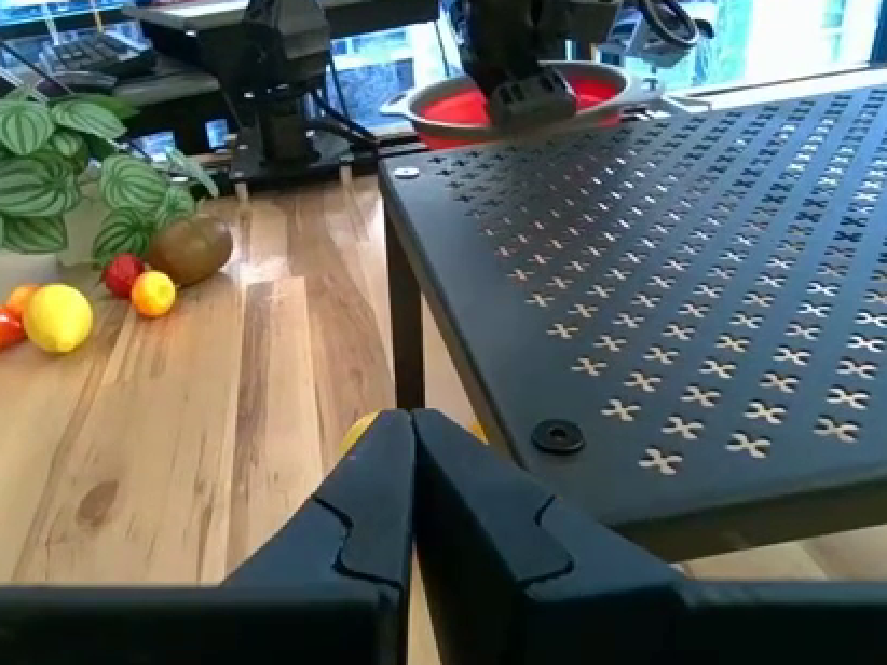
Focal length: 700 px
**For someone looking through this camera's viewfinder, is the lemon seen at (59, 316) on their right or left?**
left

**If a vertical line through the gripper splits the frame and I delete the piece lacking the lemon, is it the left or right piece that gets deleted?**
right

